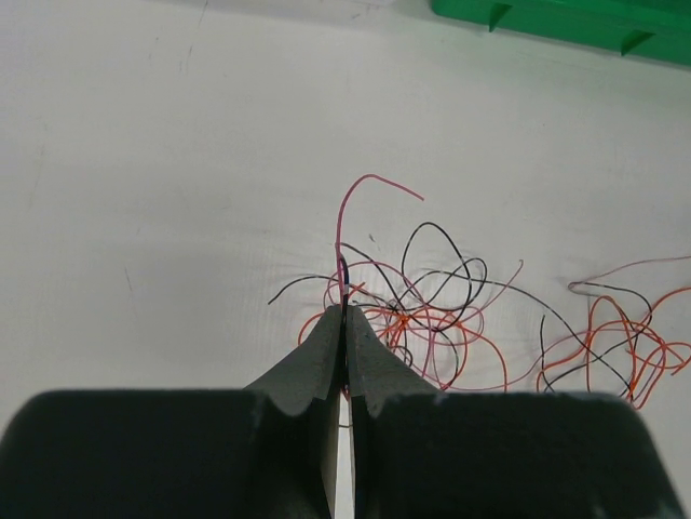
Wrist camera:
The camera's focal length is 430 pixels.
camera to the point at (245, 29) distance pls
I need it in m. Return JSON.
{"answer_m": 0.324}
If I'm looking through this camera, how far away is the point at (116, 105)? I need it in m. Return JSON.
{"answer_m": 0.309}
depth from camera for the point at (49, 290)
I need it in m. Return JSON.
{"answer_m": 0.301}
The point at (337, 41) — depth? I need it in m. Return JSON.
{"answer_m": 0.335}
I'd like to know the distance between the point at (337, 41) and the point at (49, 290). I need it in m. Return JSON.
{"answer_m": 0.286}
